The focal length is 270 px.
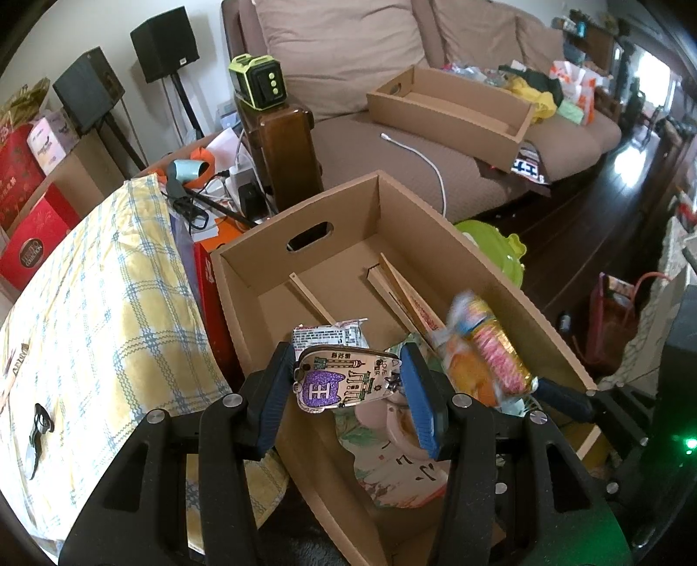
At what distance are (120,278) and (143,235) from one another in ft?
0.170

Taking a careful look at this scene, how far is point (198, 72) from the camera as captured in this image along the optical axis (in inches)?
25.41

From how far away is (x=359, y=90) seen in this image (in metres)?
0.604

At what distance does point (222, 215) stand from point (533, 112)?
2.459 ft

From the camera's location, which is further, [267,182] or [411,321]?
[267,182]

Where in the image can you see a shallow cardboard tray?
(453, 109)

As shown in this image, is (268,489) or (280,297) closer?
(268,489)

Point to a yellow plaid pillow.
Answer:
(100, 314)

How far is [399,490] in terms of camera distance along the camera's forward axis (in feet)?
0.692

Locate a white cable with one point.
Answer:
(432, 165)

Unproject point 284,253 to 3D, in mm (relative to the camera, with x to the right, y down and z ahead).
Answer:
(-81, -36, 347)

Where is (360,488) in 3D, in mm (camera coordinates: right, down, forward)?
(14, 215, 217)

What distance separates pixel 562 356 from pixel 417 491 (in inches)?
7.62

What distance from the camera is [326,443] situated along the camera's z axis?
25.1 centimetres

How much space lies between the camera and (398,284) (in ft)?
1.031

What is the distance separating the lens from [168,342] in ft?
0.470

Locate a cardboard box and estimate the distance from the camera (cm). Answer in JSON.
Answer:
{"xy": [244, 279], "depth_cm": 33.7}

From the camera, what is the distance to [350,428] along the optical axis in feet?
0.837

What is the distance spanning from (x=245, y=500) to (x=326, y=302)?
315mm

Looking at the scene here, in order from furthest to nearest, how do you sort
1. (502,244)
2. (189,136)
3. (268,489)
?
(189,136) > (502,244) > (268,489)

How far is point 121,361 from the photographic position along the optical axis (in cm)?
11.5

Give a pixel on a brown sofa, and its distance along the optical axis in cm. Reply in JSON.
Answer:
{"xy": [392, 153], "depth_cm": 50.9}
